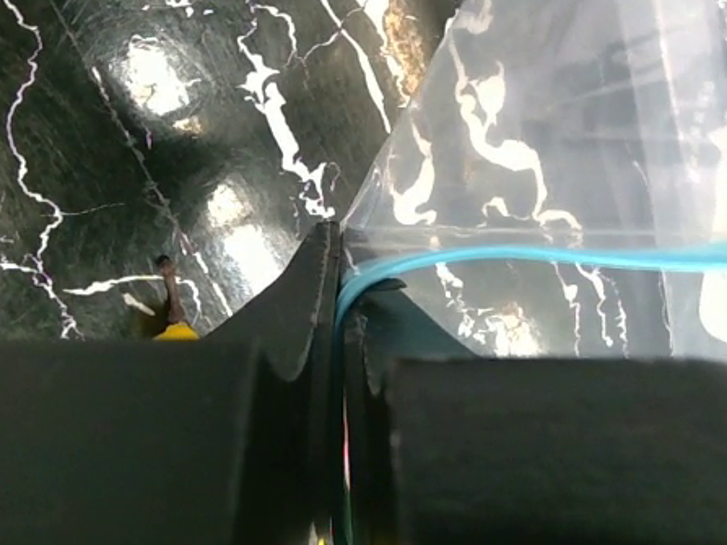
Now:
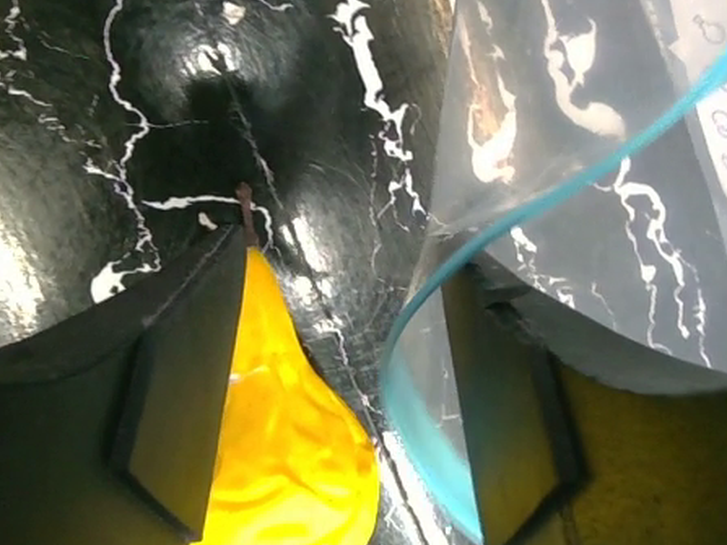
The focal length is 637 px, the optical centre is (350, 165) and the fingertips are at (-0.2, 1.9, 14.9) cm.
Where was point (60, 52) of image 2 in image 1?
out of view
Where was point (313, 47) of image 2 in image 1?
[225, 118]
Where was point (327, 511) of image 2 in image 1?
out of view
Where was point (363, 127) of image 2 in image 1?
[283, 190]
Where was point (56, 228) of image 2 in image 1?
out of view
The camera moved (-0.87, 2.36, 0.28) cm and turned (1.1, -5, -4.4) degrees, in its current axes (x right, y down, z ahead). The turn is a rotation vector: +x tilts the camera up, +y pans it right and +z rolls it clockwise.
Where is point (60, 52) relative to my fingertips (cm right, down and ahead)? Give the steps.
Same point in image 1: out of view, so can't triangulate
Estimated depth ~ 17.4 cm
Right of the camera = (x - centre x) * depth / focal length = (60 - 350) * 17.4 / 637 = -7.9 cm
Down from the camera = (y - centre y) * depth / focal length = (52 - 165) * 17.4 / 637 = -3.1 cm
From the fingertips = (right, down, depth) - fingertips = (-7.9, -3.1, 17.4) - (-0.2, 1.9, 14.9) = (-7.7, -5.0, 2.5) cm
Is that point where the fingertips would close? no
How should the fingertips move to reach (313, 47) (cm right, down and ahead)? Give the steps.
Same point in image 1: (225, 118)
Lens distortion: small
Corrected for the turn = (225, 118) rotated by (-1.1, 5, 4.4) degrees = (285, 124)
Disparity in y = 124 - 47 = 77 px
Pixels from centre = 124 - 165 = -41 px
Depth = (focal length * move down - pixels from centre * move ahead) / disparity = (637 * 2.36 - (-41) * 0.28) / 77 = (1503.32 - (-11.48)) / 77 = 1514.8 / 77 = 19.7 cm
Right of the camera = (x - centre x) * depth / focal length = (313 - 350) * 19.7 / 637 = -1.1 cm
Down from the camera = (y - centre y) * depth / focal length = (47 - 165) * 19.7 / 637 = -3.6 cm
From the fingertips = (right, down, depth) - fingertips = (-1.1, -3.6, 19.7) - (-0.2, 1.9, 14.9) = (-0.9, -5.5, 4.8) cm
Is that point where the fingertips would close? no
